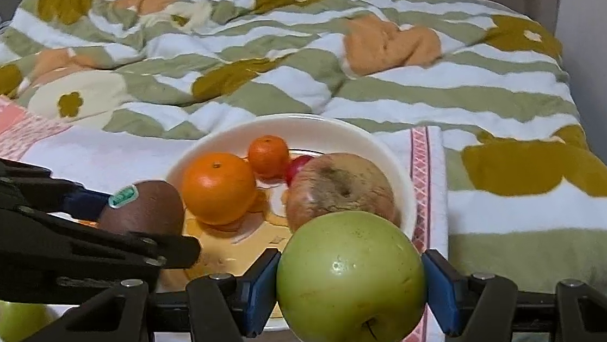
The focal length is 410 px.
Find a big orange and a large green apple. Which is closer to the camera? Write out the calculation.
Big orange: at (217, 188), depth: about 28.1 cm
Large green apple: at (350, 276), depth: about 11.1 cm
Depths: 11.1 < 28.1
Answer: large green apple
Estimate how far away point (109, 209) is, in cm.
20.1
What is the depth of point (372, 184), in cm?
25.9
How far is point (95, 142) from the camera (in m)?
0.400
